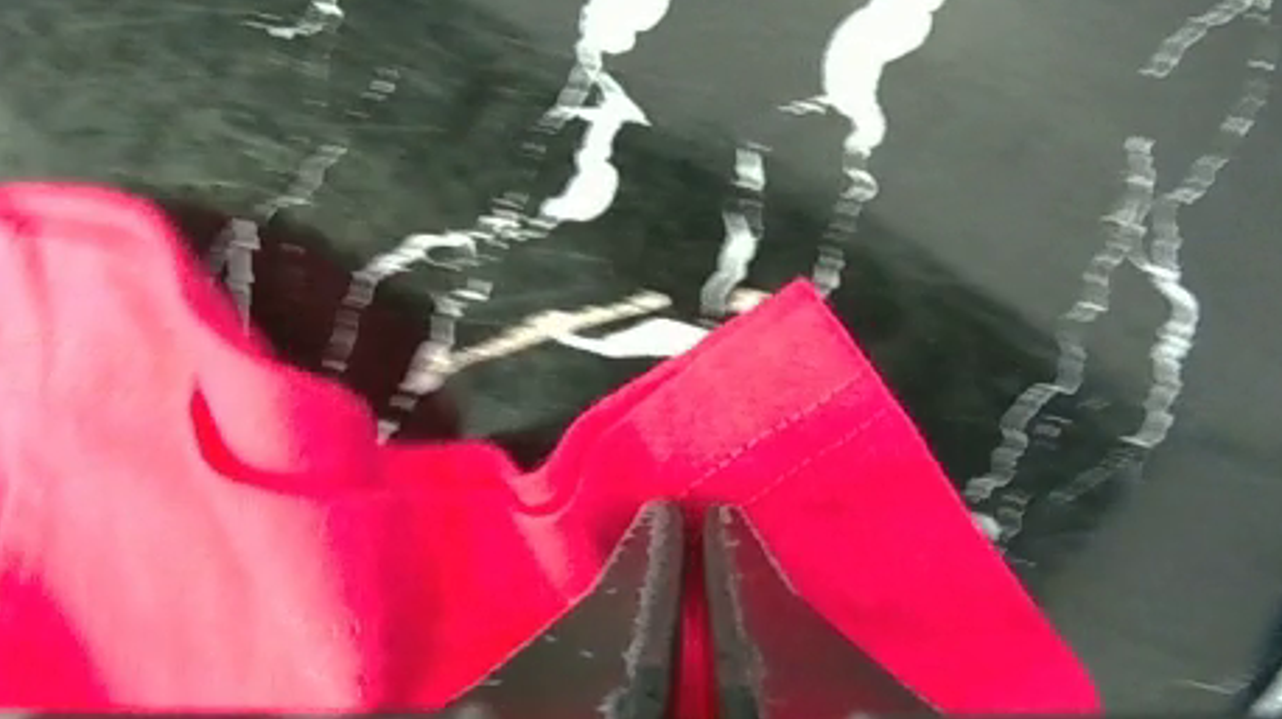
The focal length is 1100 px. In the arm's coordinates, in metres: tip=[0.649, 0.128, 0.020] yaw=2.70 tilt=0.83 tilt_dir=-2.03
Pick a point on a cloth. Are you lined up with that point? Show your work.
Cloth: at (183, 527)
Where the gripper would land if lowered vertically: (689, 526)
Offset right in the image ≈ -0.063 m
Offset up in the image ≈ 0.002 m
Image right, in the arm's axes = (cos(yaw), sin(yaw)) = (cos(2.70), sin(2.70)) = (-0.904, 0.427)
Image up, in the arm's axes = (-sin(yaw), cos(yaw)) = (-0.427, -0.904)
Move = offset right × image right + offset up × image up = -0.063 × (-0.904, 0.427) + 0.002 × (-0.427, -0.904) = (0.056, -0.029) m
Goal = tip + move = (0.649, 0.128) + (0.056, -0.029) = (0.705, 0.099) m
Distance to move = √(0.056² + (-0.029)²) = 0.063 m
Lined up (within 0.02 m)? 0.063 ≥ 0.02, so no
